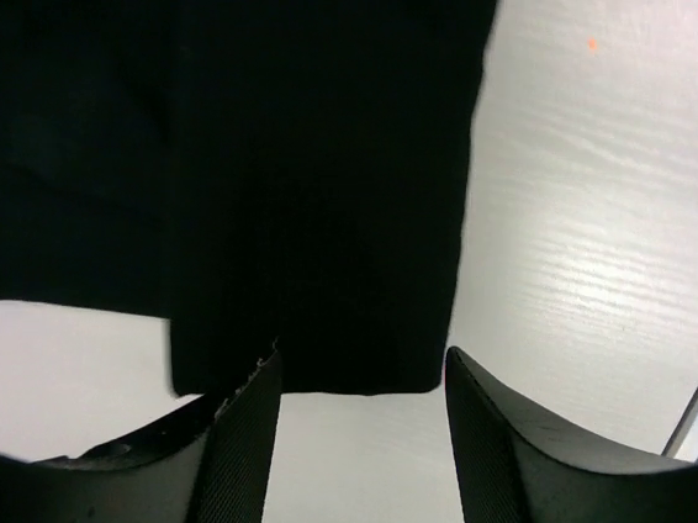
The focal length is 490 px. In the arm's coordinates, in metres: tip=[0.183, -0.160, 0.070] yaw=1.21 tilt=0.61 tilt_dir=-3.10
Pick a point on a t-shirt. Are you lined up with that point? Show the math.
T-shirt: pixel (273, 185)
Going straight down, the gripper lands at: (396, 299)
Error right in the picture ≈ -0.050 m
Error up in the picture ≈ 0.046 m
Picture right, in the arm's axes = (cos(yaw), sin(yaw)) = (cos(1.21), sin(1.21)) = (0.353, 0.936)
Picture up, in the arm's axes = (-sin(yaw), cos(yaw)) = (-0.936, 0.353)
Move = error right · picture right + error up · picture up = -0.050 · (0.353, 0.936) + 0.046 · (-0.936, 0.353) = (-0.061, -0.031) m
New position = tip + move = (0.183, -0.160) + (-0.061, -0.031) = (0.122, -0.191) m
Distance to move = √((-0.061)² + (-0.031)²) = 0.068 m
Lined up (within 0.02 m)? 0.068 ≥ 0.02, so no
